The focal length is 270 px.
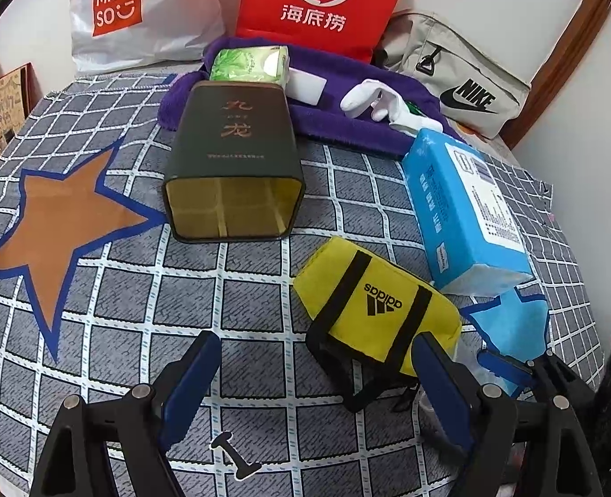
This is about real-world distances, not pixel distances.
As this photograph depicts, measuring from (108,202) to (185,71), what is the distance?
246 millimetres

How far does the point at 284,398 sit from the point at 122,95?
36.8 centimetres

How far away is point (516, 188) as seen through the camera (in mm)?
377

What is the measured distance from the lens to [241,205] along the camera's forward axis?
0.154 metres

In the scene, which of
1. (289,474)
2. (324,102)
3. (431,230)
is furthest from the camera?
(324,102)

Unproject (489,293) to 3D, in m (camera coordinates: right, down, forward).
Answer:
(0.169, 0.040, 0.208)

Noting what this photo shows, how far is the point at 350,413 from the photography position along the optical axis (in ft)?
0.469

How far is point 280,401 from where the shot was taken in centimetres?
13.7

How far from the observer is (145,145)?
0.659ft

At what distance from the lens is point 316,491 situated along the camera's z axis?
0.361 feet

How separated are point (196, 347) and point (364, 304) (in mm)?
103

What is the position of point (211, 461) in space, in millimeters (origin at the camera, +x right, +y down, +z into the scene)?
(-53, 114, 108)

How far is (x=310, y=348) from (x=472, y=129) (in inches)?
21.45

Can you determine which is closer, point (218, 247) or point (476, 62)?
point (218, 247)

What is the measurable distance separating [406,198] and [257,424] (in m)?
0.232

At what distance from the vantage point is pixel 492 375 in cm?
17.6

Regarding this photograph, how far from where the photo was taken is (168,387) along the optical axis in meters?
0.069

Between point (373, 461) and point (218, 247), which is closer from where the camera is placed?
point (373, 461)

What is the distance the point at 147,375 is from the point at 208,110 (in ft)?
0.556

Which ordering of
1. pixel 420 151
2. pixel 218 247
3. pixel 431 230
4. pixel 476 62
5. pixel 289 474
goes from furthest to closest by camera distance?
pixel 476 62, pixel 420 151, pixel 431 230, pixel 218 247, pixel 289 474

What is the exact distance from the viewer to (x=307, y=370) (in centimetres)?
15.0

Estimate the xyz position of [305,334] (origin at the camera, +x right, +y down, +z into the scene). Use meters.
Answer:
(0.000, 0.053, 0.161)

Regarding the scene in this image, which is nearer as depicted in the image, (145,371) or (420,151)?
(145,371)
